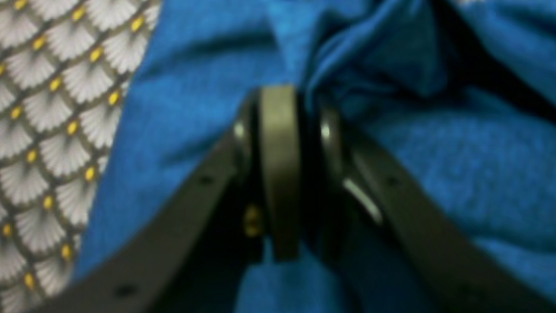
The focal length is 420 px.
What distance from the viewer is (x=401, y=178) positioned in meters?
0.082

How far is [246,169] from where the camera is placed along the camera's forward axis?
0.305 ft

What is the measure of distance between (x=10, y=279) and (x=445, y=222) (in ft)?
0.743

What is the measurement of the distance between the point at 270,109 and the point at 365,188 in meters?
0.031

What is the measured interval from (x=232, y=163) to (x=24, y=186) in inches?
7.13

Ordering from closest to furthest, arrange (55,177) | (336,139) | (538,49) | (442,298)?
(442,298) < (336,139) < (538,49) < (55,177)

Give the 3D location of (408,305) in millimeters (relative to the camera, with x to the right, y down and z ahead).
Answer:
(21, 24, 66)

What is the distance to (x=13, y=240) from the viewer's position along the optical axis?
0.222 metres

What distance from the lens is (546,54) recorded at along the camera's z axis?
12.9 centimetres

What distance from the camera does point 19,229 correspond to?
0.221 metres

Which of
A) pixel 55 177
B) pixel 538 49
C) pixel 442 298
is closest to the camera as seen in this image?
pixel 442 298

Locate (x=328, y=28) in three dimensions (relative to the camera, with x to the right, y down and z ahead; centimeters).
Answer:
(1.4, -3.6, 11.5)

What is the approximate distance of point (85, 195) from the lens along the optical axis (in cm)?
21.2

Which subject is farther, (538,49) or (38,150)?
(38,150)

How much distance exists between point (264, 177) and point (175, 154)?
7.3 centimetres

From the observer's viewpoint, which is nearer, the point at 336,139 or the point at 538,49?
the point at 336,139

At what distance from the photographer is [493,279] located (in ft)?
0.191

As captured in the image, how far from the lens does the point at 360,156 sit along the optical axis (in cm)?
8.8

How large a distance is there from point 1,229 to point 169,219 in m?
0.197

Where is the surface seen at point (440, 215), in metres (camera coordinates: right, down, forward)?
(0.029, 0.010, 0.072)

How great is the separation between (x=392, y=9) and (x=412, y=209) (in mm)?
60

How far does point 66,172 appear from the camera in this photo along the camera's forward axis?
0.714 ft

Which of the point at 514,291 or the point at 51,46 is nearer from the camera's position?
the point at 514,291
